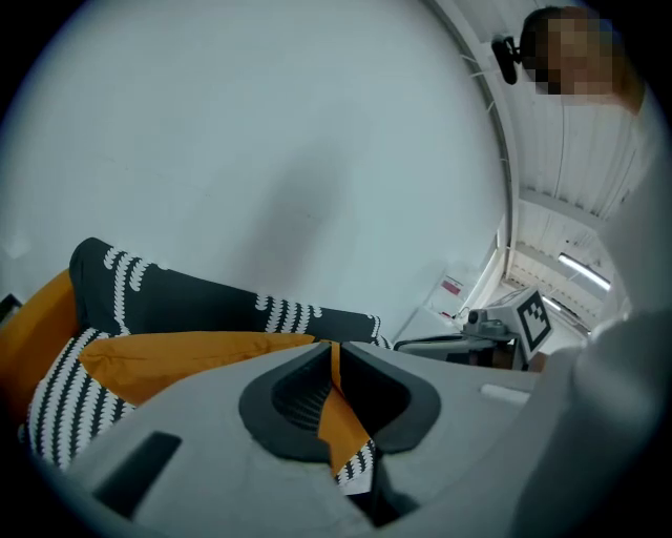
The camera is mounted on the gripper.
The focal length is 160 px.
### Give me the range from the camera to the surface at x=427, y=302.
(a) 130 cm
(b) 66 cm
(a) 130 cm

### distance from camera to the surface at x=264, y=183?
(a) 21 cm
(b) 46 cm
(b) 46 cm

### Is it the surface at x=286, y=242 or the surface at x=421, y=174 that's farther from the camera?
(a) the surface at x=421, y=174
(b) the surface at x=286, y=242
(a) the surface at x=421, y=174

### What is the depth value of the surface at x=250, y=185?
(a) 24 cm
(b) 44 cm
(b) 44 cm

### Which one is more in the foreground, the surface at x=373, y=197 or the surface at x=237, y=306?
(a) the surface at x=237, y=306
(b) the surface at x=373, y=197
(a) the surface at x=237, y=306

